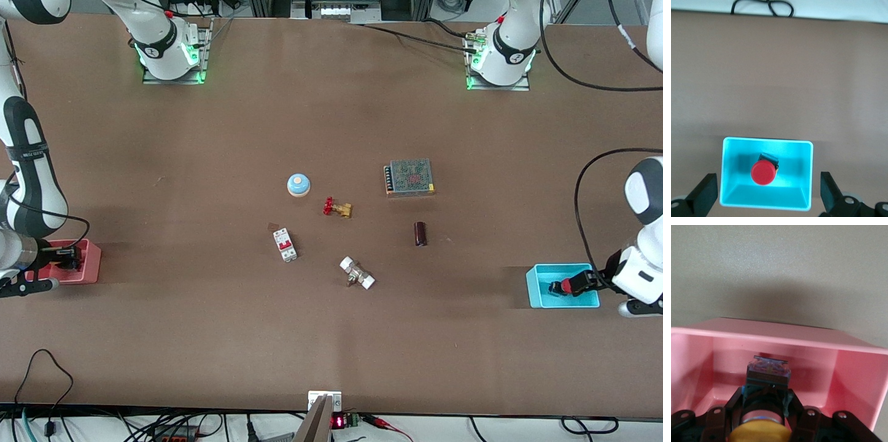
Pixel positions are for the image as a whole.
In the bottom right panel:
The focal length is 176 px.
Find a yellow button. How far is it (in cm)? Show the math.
Location: (761, 433)
Endpoints: (733, 430), (789, 430)
Span in the image = 789 - 733 = 56 px
True span ≈ 2.9 cm
Depth = focal length * true span / span in the image = 176 * 2.9 / 56 = 9.1 cm
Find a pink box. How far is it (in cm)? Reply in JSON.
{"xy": [768, 338], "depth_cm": 10.6}
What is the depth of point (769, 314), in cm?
17.0
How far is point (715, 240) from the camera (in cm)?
15.0
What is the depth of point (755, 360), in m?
0.157
